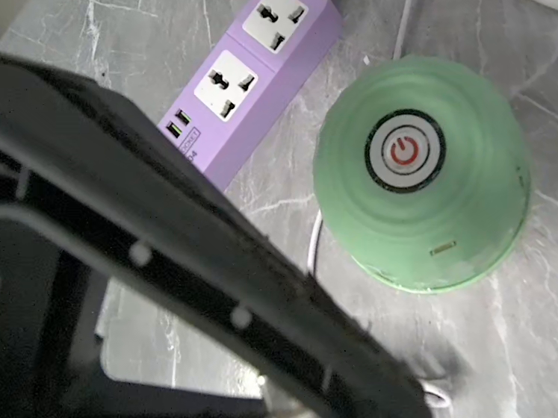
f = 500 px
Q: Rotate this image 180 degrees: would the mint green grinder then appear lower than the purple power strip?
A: No
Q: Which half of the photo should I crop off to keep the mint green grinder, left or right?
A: Left
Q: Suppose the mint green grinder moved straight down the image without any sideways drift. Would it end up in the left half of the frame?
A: No
